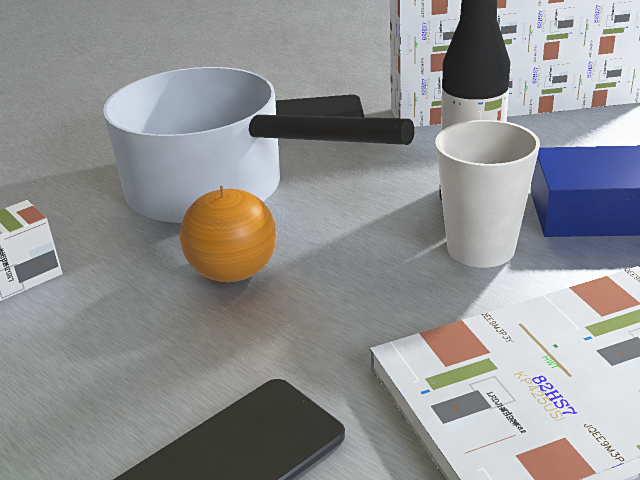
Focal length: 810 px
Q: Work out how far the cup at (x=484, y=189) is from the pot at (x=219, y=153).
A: 0.25 m
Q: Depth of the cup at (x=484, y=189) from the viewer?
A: 0.65 m
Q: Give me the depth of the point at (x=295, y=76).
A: 1.10 m
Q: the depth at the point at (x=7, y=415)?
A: 0.58 m
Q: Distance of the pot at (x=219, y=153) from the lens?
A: 0.76 m
